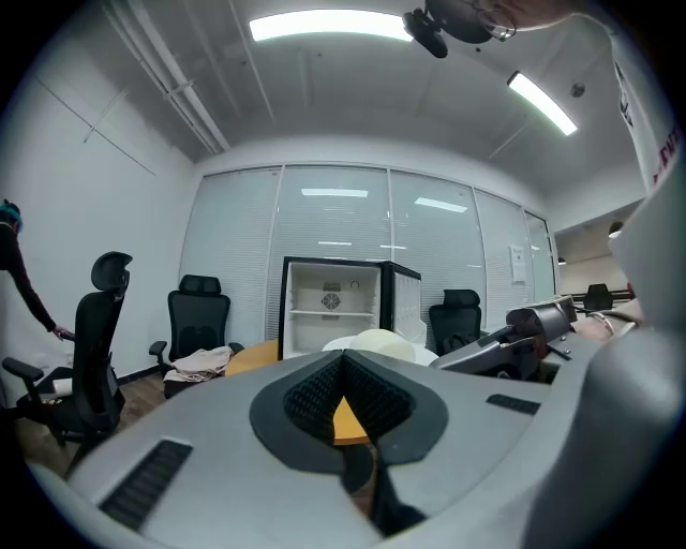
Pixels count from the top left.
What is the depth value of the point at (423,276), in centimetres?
around 135.2 cm
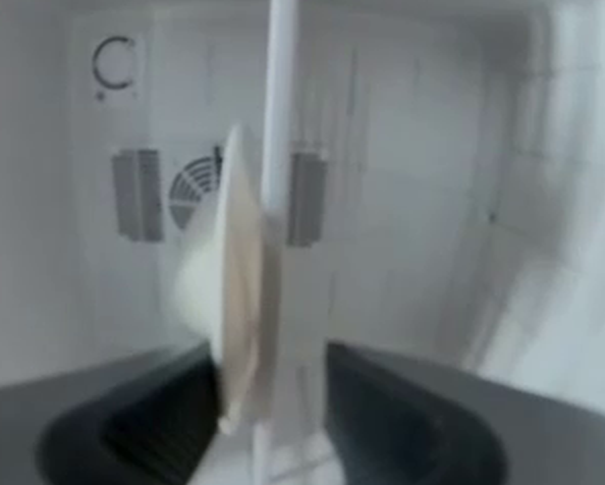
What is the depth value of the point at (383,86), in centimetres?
around 23.6 cm
